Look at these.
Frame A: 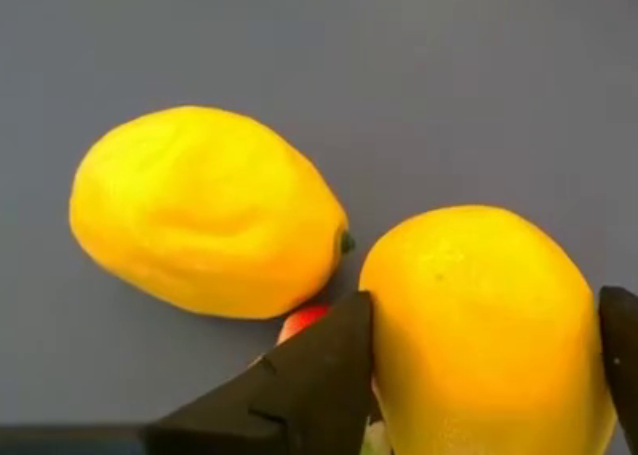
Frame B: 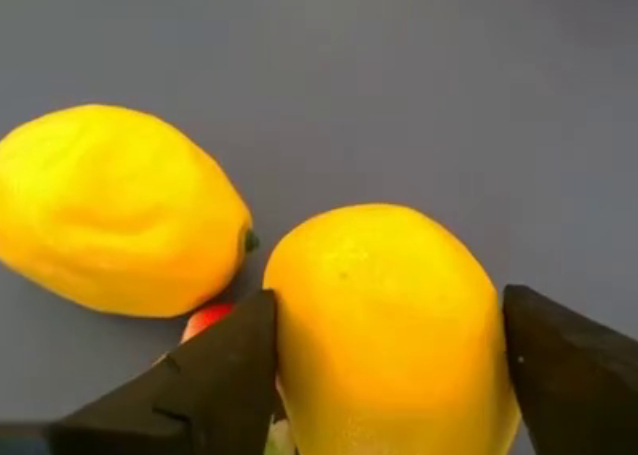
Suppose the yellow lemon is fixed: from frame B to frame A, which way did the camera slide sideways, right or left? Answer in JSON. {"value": "left"}
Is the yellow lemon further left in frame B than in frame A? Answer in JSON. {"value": "yes"}
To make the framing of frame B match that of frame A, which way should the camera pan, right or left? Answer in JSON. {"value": "left"}
